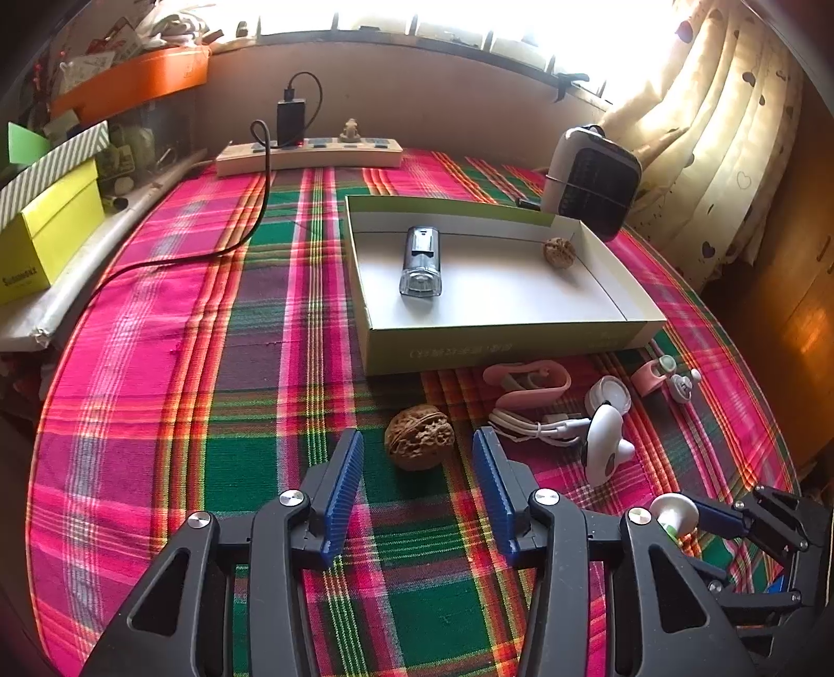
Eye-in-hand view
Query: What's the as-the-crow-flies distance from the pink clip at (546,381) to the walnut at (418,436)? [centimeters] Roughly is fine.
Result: 9
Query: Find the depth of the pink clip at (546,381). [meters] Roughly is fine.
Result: 0.17
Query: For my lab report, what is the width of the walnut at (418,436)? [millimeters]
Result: 29
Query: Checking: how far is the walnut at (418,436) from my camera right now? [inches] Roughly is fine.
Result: 5
